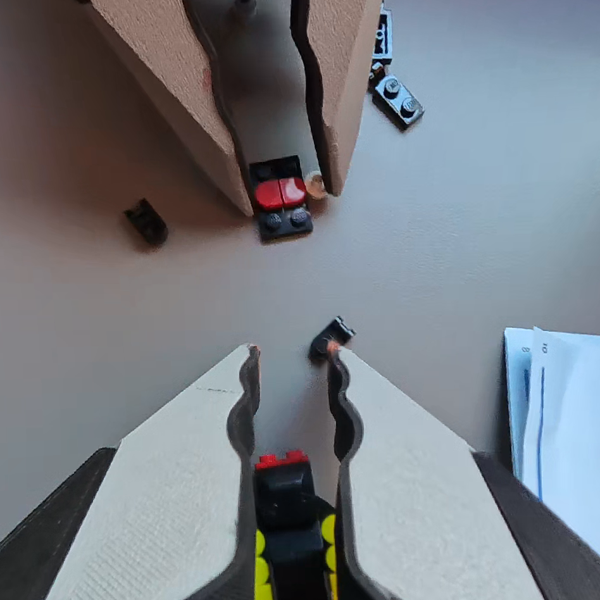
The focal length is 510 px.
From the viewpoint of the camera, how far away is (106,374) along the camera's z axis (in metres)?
0.157

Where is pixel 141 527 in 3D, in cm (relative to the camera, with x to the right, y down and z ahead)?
(-2.4, 3.6, 7.3)

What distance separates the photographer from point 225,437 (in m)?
0.094

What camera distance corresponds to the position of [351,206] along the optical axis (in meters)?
0.173

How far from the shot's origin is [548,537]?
7.2 centimetres

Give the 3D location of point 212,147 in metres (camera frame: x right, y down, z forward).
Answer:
(-0.023, -0.038, 0.148)

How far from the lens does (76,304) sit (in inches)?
6.40

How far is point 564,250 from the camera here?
17.1cm

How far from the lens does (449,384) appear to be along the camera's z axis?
15.8 cm

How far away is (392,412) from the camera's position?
0.103m

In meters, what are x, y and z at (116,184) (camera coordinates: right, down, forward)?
(-0.058, -0.034, 0.173)

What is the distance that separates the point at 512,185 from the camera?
177mm
